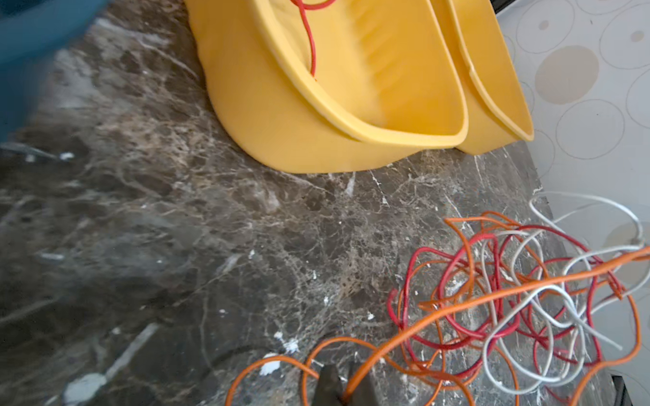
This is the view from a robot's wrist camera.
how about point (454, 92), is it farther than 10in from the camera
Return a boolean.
false

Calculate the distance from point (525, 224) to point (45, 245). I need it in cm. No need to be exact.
49cm

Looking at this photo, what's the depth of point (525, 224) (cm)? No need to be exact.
Roughly 43cm from the viewpoint.

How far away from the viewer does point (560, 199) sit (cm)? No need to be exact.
It's 61cm away.

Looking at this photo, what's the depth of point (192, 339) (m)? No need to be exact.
Point (192, 339) sits about 0.12m away.

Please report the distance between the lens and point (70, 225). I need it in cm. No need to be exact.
Its depth is about 11cm.

